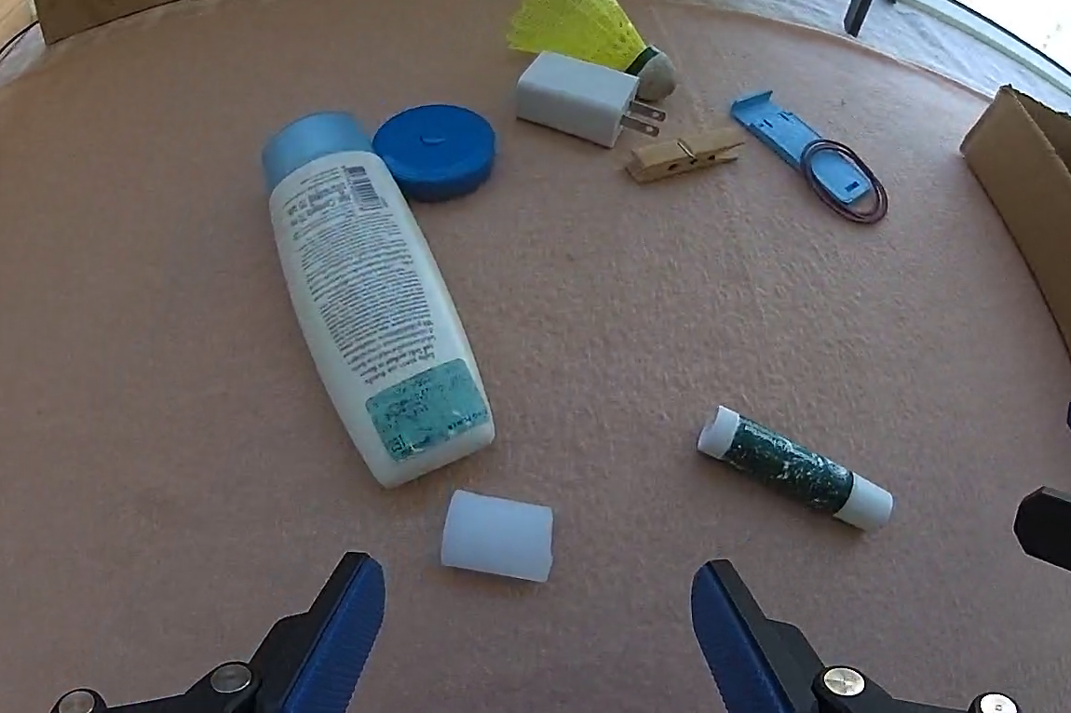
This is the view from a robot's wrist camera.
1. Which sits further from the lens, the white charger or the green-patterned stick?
white charger
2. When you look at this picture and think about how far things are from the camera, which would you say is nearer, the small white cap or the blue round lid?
small white cap
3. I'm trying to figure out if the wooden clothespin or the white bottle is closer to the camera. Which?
white bottle
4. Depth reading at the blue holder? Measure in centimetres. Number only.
24.9
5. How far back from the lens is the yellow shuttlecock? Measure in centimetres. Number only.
22.0
